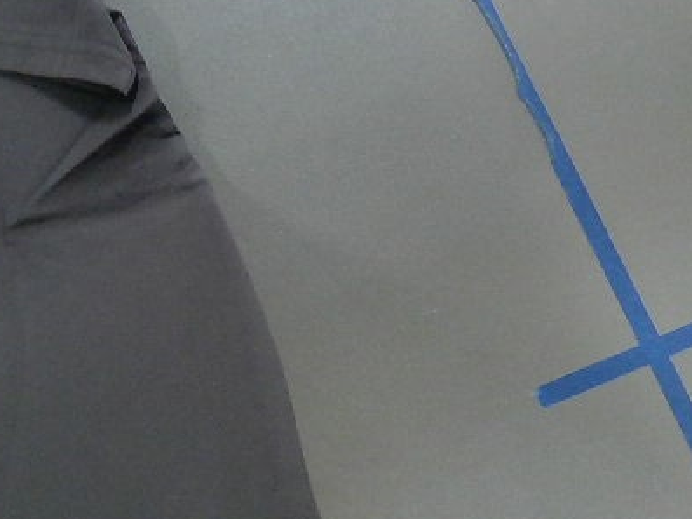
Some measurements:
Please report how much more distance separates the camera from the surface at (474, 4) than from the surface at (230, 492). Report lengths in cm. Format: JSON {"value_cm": 6.6}
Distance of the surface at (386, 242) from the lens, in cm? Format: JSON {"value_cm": 40.1}
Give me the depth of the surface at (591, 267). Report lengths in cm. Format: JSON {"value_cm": 39.8}
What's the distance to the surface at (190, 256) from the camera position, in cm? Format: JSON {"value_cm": 39.0}
